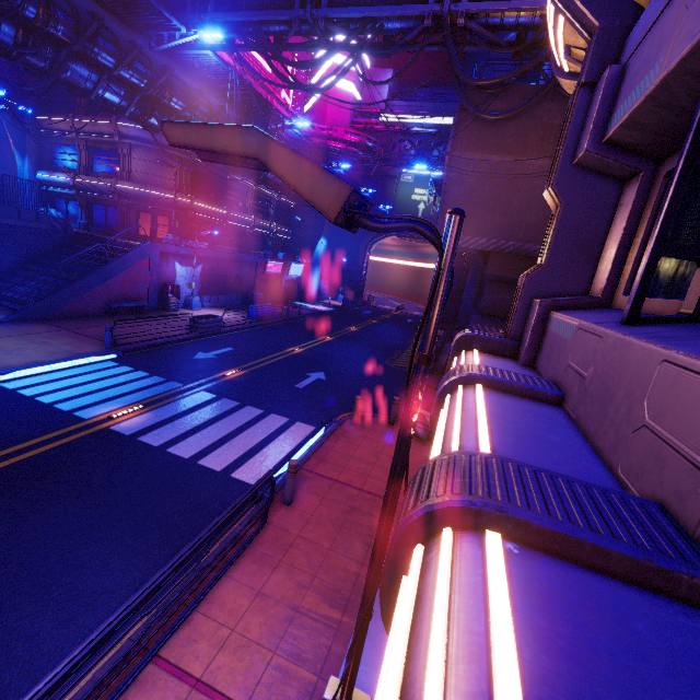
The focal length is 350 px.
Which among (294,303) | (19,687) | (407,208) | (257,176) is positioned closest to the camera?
(19,687)

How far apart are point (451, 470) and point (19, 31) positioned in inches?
736

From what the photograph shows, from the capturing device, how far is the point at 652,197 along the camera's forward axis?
10.9ft

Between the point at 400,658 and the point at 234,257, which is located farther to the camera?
the point at 234,257

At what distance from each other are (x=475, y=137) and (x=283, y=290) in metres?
31.4

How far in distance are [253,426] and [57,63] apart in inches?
585

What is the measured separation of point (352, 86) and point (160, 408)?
5209cm

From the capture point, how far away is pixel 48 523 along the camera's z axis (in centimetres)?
665

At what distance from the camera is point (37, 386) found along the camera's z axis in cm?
1171

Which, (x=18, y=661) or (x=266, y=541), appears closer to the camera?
(x=18, y=661)

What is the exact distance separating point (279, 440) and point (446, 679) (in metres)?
10.8

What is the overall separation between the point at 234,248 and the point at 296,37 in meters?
27.6

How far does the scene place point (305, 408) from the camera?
13656 mm

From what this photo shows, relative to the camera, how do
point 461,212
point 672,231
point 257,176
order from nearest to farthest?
point 461,212 → point 672,231 → point 257,176

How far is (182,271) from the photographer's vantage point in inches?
1049

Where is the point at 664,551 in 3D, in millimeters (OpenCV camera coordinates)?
(964, 619, 1073)

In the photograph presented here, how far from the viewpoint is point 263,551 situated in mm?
6625

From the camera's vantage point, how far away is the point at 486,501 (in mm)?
1182

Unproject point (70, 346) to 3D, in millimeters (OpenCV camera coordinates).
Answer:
(-12214, -167, 15297)

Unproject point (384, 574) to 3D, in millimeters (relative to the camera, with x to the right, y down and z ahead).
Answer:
(132, 860, 1340)

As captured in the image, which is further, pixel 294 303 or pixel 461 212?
pixel 294 303

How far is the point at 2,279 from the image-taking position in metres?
21.2

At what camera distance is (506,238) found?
17625mm
